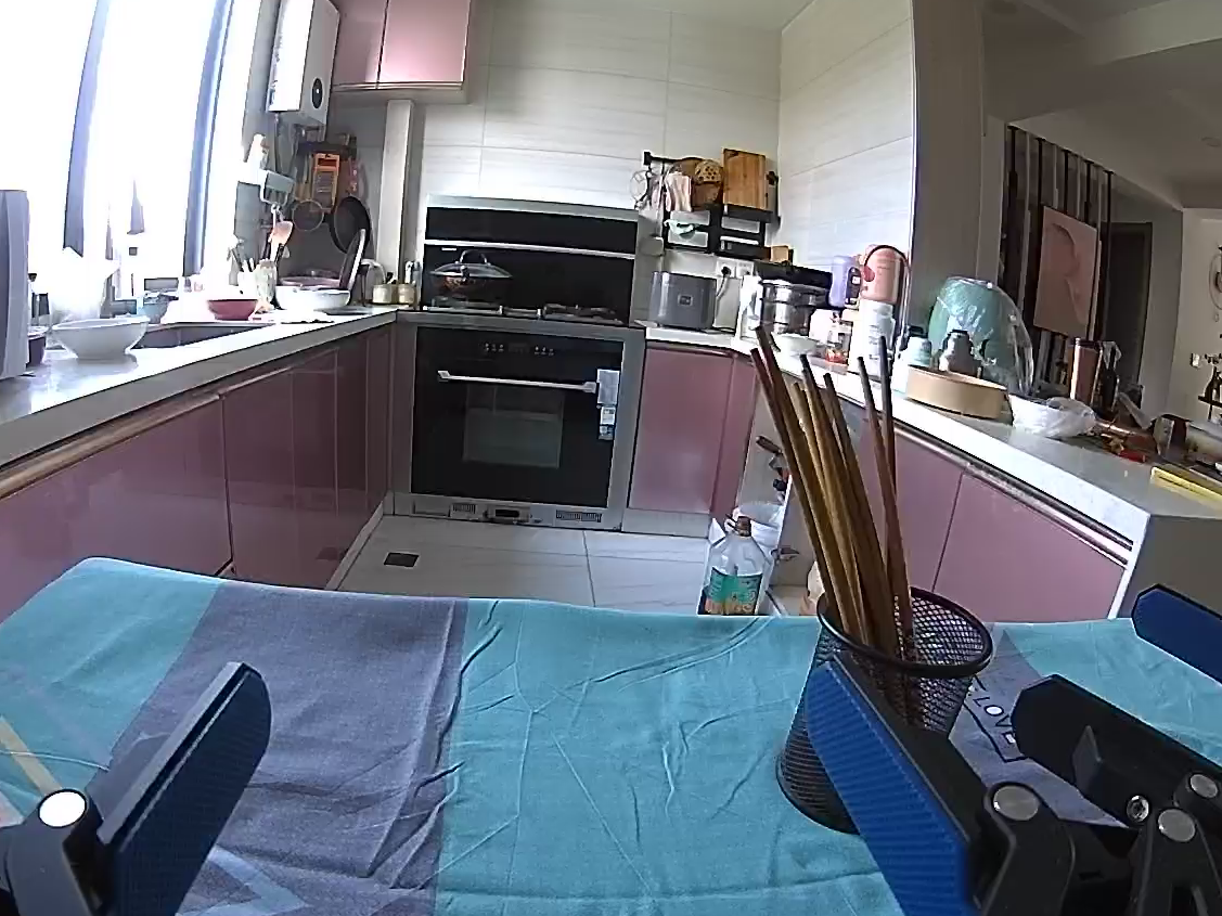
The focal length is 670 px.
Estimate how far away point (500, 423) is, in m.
2.514
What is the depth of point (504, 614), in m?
0.427
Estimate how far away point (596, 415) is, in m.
2.495
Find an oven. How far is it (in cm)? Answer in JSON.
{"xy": [527, 410], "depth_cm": 249.8}
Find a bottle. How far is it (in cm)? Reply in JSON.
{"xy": [737, 562], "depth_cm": 185.2}
